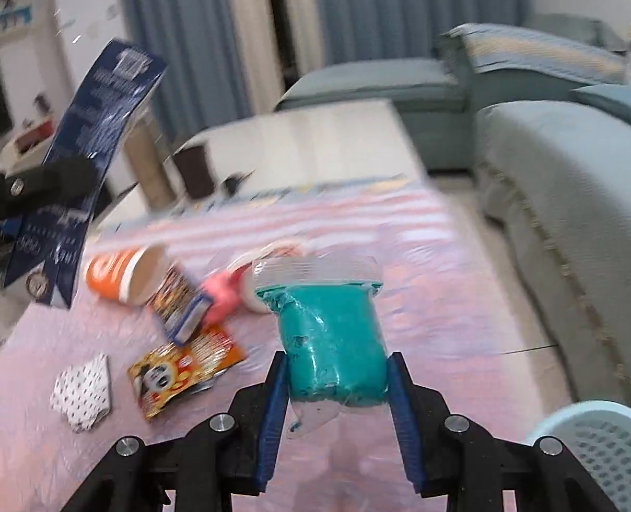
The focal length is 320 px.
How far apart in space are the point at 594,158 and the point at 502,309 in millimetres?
439

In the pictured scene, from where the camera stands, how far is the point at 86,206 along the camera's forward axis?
0.367ft

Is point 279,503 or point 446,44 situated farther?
point 446,44

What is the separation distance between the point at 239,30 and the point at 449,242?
222.4 cm

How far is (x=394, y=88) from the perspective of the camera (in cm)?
104.9

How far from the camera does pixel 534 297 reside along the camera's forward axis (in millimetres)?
696

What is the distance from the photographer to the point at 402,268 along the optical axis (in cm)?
30.3

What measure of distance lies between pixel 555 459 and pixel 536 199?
0.747 m

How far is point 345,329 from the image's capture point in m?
0.108

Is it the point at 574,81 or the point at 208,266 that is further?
the point at 574,81

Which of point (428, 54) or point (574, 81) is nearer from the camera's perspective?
point (574, 81)

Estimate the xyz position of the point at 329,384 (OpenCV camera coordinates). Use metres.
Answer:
(0.004, 0.041, 0.097)

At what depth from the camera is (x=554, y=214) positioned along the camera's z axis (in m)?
0.536

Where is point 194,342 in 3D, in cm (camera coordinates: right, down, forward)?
(-11.6, 8.0, 28.3)

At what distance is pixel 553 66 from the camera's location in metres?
0.695

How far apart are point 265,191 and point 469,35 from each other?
2.812 ft

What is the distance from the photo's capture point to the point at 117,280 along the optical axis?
13.11 inches
